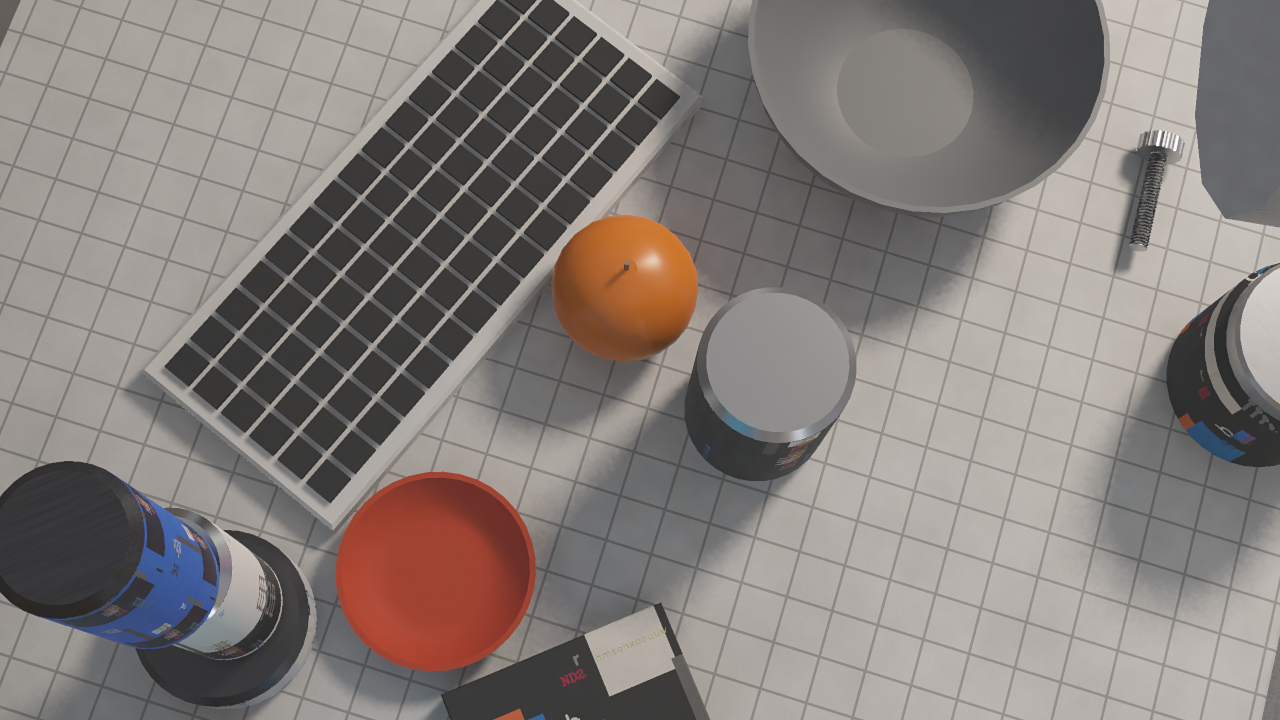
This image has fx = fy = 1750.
depth reading for the keyboard at x=420, y=247 - 910 mm
the spot at pixel x=291, y=11 depth (from camera) - 955 mm
deeper of the can at x=103, y=557 and the bowl at x=930, y=94 - the bowl
camera range to the spot at pixel x=495, y=176 - 918 mm
depth to the spot at pixel x=1271, y=336 - 827 mm
straight-line distance the bowl at x=930, y=94 to the spot at pixel x=291, y=11 - 351 mm
depth to the spot at pixel x=349, y=279 - 905 mm
